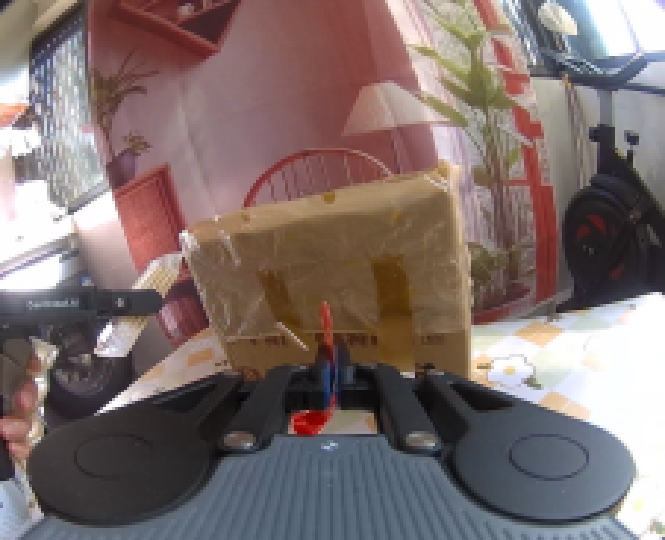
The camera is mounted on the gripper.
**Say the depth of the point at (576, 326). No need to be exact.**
31 cm

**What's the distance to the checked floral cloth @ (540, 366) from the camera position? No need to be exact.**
28 cm

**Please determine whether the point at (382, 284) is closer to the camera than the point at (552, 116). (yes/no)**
yes

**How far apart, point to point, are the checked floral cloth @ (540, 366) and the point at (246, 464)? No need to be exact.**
35 cm

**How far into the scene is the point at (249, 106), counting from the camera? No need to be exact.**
64 cm

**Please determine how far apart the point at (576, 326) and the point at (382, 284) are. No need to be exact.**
30 cm

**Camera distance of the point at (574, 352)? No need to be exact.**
27 cm

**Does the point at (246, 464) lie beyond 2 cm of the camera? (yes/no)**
yes

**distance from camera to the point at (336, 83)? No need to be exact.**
64 cm

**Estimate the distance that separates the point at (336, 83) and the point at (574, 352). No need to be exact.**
71 cm

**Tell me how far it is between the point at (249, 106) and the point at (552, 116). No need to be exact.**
121 cm

